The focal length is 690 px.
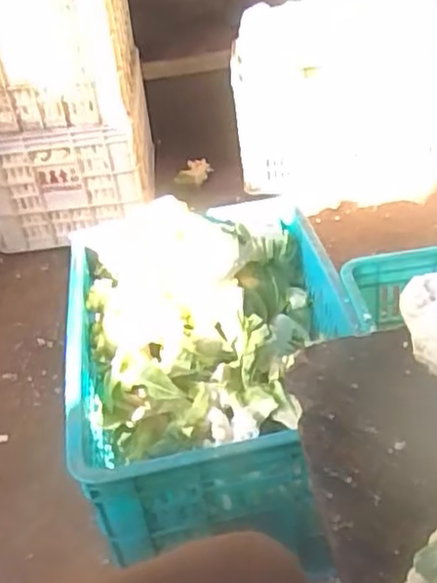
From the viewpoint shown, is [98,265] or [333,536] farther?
[98,265]

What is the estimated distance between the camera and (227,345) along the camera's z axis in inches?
37.44

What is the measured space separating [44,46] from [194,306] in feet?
2.30

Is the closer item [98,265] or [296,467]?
[296,467]

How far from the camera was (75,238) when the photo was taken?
1120mm

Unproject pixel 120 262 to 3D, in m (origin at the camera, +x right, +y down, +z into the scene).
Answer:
(-0.147, -0.041, 1.089)

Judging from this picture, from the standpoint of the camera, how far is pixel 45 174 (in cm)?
153.9

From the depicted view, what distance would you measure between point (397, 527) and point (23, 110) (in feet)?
4.01

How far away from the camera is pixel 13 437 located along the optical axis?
3.828 ft

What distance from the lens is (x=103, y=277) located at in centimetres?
105.3

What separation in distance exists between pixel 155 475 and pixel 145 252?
45.0cm

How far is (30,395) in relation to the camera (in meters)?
1.25

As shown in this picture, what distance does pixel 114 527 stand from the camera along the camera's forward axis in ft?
2.42

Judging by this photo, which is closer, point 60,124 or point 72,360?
point 72,360

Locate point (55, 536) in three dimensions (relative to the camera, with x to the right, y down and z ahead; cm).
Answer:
(-22.8, 34.7, 97.0)

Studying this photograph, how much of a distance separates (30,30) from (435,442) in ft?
3.82

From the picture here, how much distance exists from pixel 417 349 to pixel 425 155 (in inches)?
49.64

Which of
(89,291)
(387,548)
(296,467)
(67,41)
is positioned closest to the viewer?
(387,548)

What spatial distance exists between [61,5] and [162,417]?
0.86 metres

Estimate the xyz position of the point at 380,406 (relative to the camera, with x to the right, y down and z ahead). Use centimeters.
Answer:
(14.6, 10.4, 60.3)

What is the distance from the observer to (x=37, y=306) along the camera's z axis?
146.3 centimetres

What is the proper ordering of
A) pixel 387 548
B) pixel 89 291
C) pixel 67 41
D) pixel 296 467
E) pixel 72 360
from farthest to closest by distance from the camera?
pixel 67 41 → pixel 89 291 → pixel 72 360 → pixel 296 467 → pixel 387 548

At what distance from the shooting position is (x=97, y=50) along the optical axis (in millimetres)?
1445
